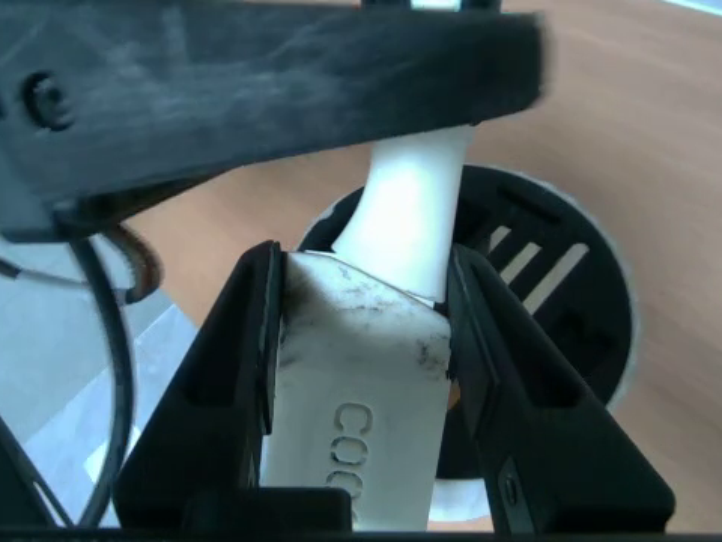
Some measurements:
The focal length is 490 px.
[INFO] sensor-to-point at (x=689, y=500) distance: 33.1 cm
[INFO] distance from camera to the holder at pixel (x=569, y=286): 20.4 cm
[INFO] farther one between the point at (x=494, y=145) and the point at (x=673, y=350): The point at (x=494, y=145)
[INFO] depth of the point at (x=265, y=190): 53.0 cm
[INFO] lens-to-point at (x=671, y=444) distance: 35.2 cm
